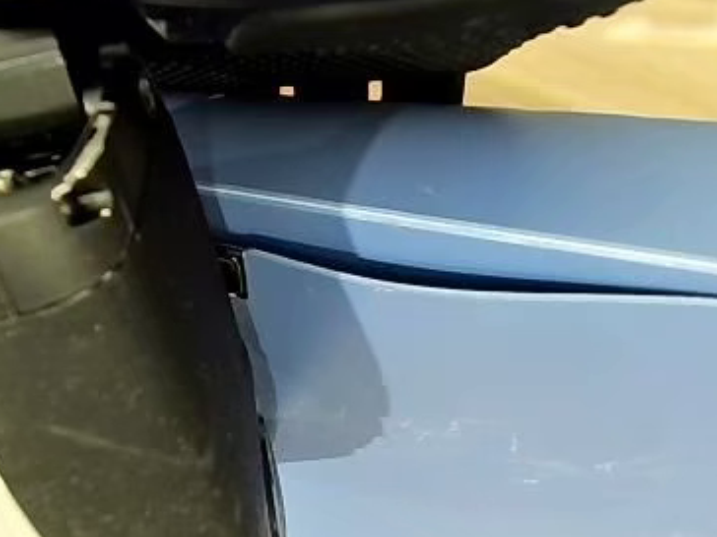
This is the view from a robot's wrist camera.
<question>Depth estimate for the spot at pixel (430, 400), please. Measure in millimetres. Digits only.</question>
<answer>102</answer>
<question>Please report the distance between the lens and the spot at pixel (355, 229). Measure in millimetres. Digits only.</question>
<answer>85</answer>
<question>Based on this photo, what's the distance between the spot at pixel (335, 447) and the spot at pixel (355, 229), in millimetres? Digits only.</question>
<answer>44</answer>
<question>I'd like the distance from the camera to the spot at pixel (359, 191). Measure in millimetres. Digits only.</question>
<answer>86</answer>
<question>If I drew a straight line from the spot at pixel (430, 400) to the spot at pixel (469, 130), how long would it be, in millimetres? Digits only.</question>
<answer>44</answer>
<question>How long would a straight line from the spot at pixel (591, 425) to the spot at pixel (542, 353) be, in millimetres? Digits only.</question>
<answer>19</answer>
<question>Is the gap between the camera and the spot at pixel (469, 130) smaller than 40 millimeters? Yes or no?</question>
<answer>No</answer>
